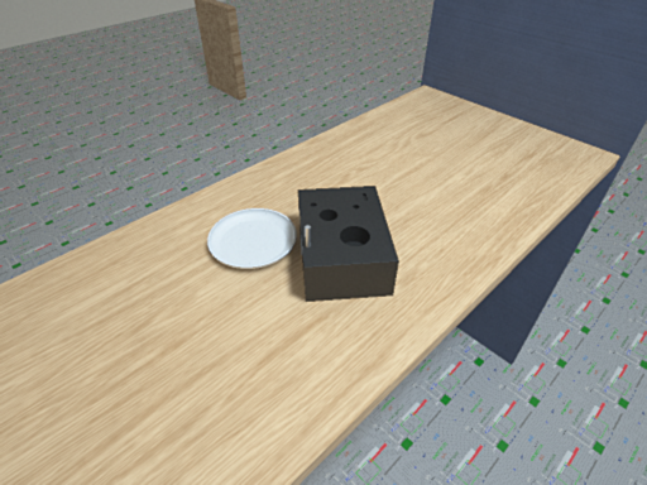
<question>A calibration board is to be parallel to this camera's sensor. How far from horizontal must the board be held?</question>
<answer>47°.</answer>
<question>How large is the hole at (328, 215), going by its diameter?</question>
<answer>2.9 cm.</answer>
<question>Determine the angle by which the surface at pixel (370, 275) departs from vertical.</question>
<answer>0°.</answer>
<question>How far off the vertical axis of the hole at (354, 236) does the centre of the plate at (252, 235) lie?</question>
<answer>17.9 cm.</answer>
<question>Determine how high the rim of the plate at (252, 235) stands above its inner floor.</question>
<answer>1.3 cm.</answer>
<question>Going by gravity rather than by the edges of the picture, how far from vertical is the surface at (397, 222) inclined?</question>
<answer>90°.</answer>
